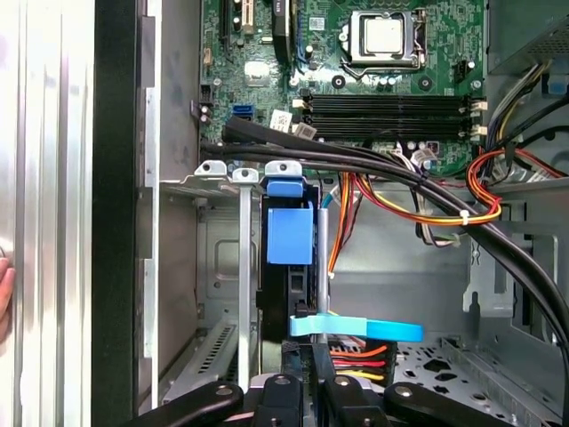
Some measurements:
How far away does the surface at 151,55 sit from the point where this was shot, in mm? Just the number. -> 157
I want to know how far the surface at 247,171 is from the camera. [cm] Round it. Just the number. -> 17
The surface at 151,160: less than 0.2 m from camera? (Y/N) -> Y
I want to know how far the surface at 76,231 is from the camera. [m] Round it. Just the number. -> 0.33
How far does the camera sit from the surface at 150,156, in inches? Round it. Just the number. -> 6
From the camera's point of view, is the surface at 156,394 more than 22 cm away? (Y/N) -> N
